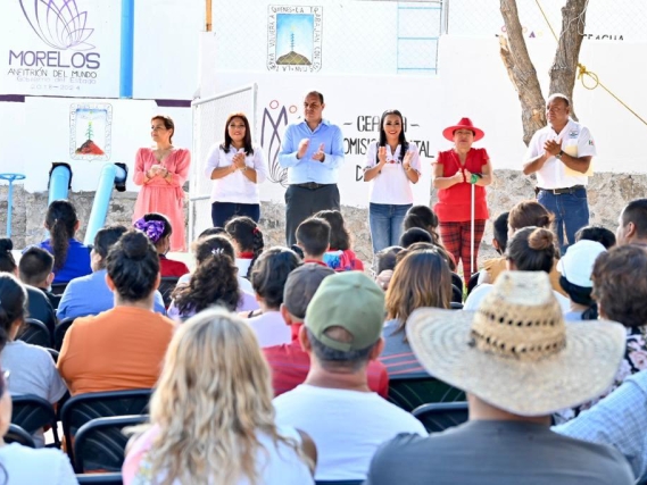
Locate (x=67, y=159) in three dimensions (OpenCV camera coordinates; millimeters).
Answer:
(-3485, -1131, 15536)

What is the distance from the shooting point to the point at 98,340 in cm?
438

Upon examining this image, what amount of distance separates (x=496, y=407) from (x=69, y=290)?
3740 millimetres

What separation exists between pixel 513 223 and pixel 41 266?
9.88 ft

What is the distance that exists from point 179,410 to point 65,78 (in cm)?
1578

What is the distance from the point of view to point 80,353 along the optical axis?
4370 millimetres

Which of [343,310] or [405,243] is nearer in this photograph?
[343,310]

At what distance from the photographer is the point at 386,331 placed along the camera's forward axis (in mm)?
4612

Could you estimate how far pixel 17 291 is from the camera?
4160 mm

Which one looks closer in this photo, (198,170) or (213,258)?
(213,258)

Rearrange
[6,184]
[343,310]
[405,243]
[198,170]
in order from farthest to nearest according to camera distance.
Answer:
[6,184] > [198,170] > [405,243] > [343,310]

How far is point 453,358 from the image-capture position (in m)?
2.49

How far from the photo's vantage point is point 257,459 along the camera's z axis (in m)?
2.63

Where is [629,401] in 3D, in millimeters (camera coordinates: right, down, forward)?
(836, 435, 3110)

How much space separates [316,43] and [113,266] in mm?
12494

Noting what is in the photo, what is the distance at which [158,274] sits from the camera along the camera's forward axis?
190 inches

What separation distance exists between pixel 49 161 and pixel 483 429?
45.0 feet

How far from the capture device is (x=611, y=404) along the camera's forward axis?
3107 mm

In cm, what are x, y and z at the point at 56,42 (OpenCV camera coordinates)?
(-411, -308, 1753)

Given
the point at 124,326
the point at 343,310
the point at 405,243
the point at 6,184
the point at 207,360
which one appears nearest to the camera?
the point at 207,360

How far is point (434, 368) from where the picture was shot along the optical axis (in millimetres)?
2491

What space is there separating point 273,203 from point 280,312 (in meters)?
8.25
